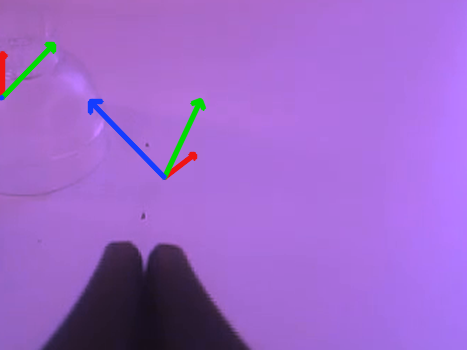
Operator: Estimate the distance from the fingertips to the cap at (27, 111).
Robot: Looks like 24 cm.
